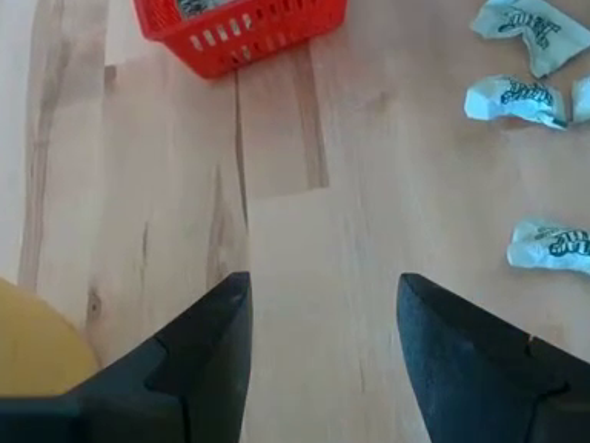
How far is the spot at (389, 340) from me, looking through this camera? Reply in plain English.
Around 8.6 inches.
What is the distance between the camera and the spot at (8, 176)? Reply in plain English.
Maybe 11.5 inches.
The spot at (298, 122) and the spot at (467, 397): which one is nearer to the camera? Reply in plain English.
The spot at (467, 397) sits closer.
I need to know: is the spot at (351, 33) nearer the camera than the spot at (576, 376) is?
no
How much is the distance from the spot at (389, 340) to the spot at (576, 376)? Reply in plain English.
I get 6.2 inches.
